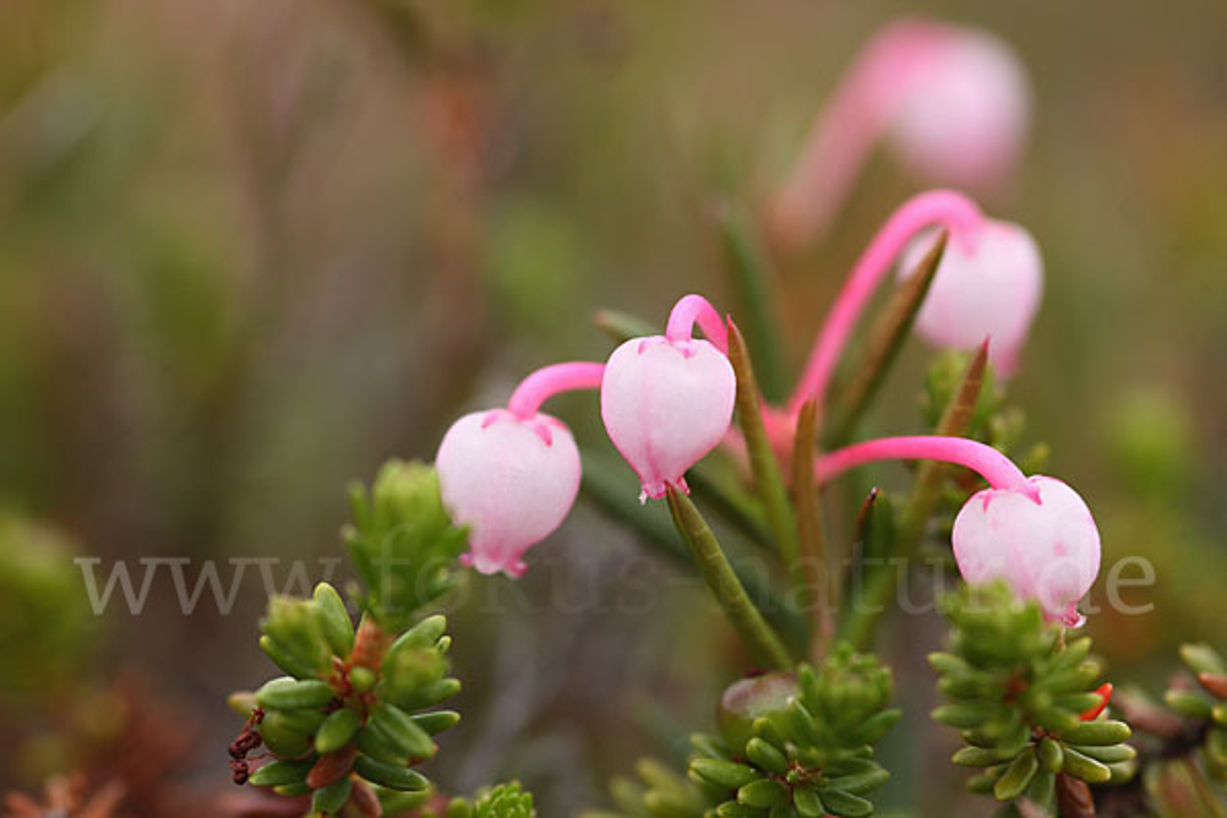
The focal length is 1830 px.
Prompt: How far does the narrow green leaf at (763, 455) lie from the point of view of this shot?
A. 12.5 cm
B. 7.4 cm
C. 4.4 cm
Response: B.

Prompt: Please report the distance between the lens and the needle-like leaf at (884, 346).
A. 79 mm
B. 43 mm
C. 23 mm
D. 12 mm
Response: A.

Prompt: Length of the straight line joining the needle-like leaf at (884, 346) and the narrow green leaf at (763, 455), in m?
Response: 0.009 m.

